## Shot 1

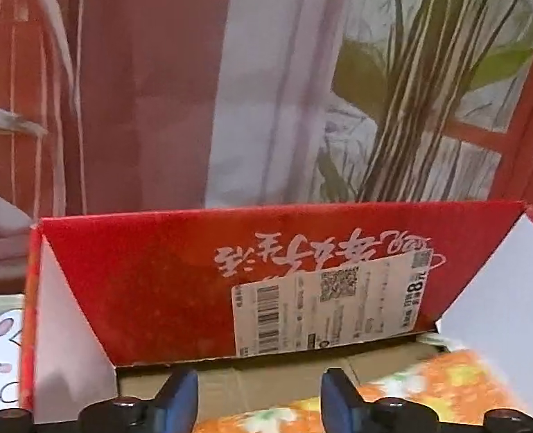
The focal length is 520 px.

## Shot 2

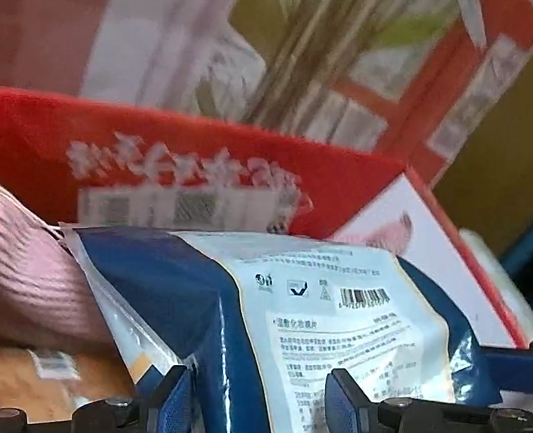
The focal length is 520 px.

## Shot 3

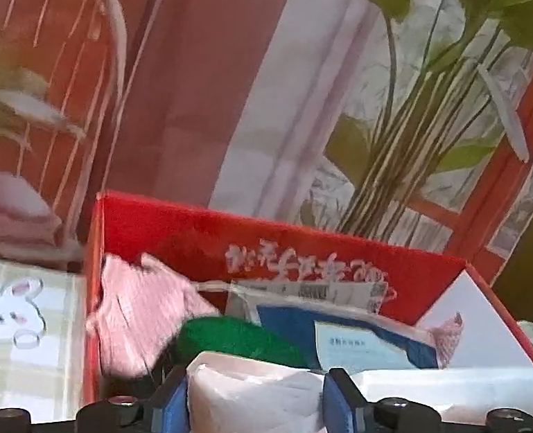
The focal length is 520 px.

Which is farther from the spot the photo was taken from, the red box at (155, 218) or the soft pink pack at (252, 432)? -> red box
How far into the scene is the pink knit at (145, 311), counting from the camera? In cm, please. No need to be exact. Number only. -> 27
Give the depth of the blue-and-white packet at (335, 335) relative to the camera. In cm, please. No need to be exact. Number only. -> 32
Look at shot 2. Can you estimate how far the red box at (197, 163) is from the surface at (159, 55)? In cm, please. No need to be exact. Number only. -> 17
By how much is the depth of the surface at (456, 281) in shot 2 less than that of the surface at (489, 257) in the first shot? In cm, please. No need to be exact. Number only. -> 6
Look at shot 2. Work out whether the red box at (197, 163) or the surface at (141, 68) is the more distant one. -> surface at (141, 68)
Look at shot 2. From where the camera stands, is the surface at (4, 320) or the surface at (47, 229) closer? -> surface at (4, 320)
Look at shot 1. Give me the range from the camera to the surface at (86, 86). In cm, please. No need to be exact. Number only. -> 37
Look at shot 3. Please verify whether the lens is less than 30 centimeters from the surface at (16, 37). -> no
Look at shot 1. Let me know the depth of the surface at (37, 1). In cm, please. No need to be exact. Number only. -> 32
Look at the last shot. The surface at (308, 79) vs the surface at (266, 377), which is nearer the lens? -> surface at (266, 377)
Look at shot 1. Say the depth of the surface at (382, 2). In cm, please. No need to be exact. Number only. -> 37
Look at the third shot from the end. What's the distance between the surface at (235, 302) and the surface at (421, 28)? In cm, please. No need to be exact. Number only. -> 26
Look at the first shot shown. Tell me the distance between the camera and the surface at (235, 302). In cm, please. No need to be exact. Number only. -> 29
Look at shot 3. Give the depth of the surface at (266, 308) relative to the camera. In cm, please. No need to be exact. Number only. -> 32
